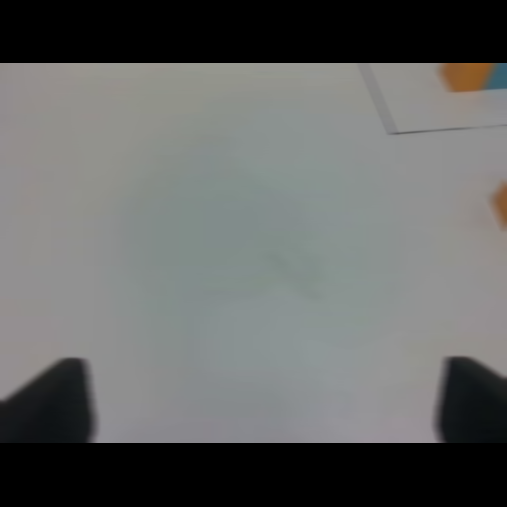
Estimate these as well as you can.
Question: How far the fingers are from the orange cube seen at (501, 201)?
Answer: 39.0 cm

